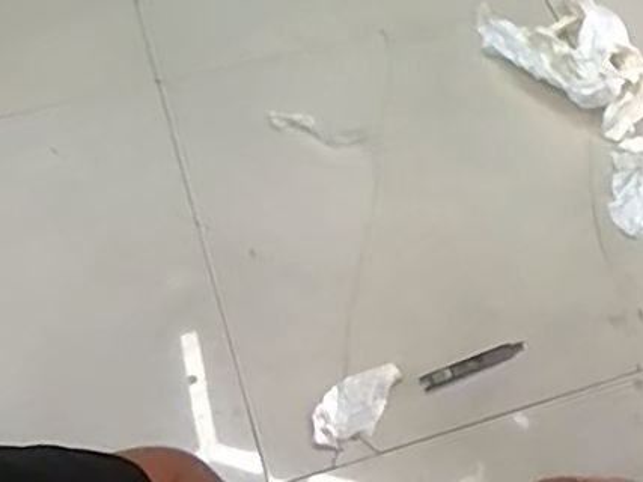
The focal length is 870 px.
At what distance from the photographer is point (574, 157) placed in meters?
1.21

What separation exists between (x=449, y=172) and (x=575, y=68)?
0.23 meters

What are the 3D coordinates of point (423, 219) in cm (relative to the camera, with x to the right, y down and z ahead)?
(13.7, -2.9, 116.2)

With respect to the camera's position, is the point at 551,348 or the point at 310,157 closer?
the point at 551,348

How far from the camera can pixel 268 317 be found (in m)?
1.11

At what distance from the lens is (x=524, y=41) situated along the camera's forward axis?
49.24 inches

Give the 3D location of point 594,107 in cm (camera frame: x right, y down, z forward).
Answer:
(38.1, -18.6, 120.8)

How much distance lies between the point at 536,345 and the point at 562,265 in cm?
12.5

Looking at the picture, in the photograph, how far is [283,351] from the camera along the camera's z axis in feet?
3.53

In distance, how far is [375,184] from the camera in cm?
119.0

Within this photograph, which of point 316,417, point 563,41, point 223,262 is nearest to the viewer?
point 316,417

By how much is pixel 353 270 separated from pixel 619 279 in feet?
1.13

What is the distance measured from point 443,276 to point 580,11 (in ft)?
1.57

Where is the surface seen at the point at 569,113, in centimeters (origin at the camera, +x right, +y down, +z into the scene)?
(35.9, -18.4, 124.9)

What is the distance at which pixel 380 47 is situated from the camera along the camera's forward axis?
134.0 centimetres

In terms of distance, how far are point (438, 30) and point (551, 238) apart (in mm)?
384

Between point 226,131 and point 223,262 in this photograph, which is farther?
point 226,131

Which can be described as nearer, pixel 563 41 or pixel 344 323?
pixel 344 323

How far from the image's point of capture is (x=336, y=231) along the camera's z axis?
3.826 ft

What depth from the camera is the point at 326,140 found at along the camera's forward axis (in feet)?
3.95

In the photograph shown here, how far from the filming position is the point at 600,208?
116.0 centimetres

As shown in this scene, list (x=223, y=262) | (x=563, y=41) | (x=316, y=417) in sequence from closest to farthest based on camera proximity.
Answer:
(x=316, y=417) → (x=223, y=262) → (x=563, y=41)

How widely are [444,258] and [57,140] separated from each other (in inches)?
21.99
